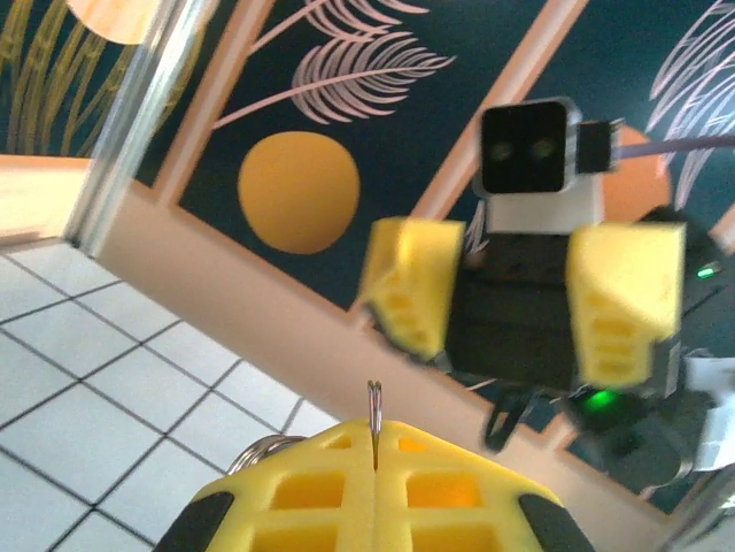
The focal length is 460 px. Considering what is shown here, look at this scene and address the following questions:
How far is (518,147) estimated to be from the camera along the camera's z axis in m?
0.21

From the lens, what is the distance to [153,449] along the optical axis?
0.42 metres

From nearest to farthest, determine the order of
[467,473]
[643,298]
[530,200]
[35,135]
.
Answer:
[467,473] → [643,298] → [530,200] → [35,135]

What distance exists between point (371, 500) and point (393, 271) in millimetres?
98

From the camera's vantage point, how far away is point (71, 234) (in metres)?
0.68

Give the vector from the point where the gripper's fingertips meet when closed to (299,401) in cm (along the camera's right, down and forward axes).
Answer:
(-9.2, 13.4, 52.8)

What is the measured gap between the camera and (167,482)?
1.318 feet

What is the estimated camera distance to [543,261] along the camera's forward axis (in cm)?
20.0

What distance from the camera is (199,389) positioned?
53.0cm

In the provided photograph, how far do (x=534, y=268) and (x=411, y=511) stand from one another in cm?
16.1

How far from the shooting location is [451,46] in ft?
1.93

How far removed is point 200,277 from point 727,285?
2.120 feet

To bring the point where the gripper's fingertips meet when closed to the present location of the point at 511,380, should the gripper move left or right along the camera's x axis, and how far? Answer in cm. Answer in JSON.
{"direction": "right", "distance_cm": 6.0}

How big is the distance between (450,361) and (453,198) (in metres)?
0.47

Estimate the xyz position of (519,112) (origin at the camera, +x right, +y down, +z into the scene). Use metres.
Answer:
(0.070, -0.076, 0.206)

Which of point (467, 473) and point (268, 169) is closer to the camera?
point (467, 473)

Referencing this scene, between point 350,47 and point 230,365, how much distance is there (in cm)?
45.4

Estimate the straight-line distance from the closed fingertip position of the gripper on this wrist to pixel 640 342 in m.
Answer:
0.09

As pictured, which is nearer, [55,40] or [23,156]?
[55,40]

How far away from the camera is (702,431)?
26.2 centimetres

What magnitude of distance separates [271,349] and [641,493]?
0.62 m

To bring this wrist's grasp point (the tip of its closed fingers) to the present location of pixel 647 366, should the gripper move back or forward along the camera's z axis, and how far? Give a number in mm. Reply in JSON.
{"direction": "forward", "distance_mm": 44}

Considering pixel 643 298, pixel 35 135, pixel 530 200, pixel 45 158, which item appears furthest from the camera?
pixel 45 158

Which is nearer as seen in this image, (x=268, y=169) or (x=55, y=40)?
(x=55, y=40)

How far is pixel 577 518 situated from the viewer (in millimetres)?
718

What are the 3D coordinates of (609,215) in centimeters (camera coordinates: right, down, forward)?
(33.1, -8.5, 61.3)

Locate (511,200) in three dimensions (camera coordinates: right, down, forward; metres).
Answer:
(0.070, -0.037, 0.216)
